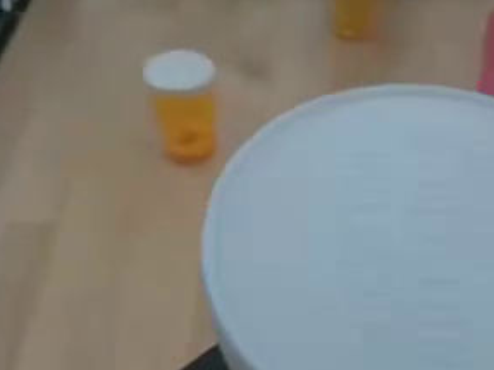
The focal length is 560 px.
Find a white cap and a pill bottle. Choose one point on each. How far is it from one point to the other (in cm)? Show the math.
White cap: pixel (436, 265), depth: about 5.4 cm
Pill bottle: pixel (179, 71), depth: about 36.5 cm
Offset in the image plane: about 16.0 cm
Depth offset = 36.5 - 5.4 = 31.1 cm
Total distance = sqrt(offset in the image plane^2 + depth offset^2) = sqrt(16.0^2 + 31.1^2) = 35.0 cm
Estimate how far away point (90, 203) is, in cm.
37.8
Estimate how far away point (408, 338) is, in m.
0.050
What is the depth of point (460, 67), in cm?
51.8
